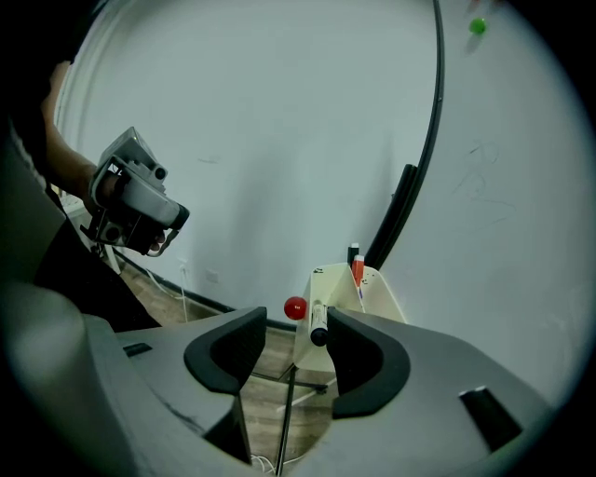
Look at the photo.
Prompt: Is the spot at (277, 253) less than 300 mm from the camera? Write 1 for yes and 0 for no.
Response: 0

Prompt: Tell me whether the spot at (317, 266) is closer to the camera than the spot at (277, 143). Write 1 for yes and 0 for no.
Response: 0

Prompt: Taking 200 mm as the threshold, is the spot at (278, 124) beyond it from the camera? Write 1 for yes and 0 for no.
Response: 1

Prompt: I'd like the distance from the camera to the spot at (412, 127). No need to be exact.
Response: 413 mm

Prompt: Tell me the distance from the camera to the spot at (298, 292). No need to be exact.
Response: 776 mm

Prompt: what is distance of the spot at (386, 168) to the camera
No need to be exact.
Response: 499 mm

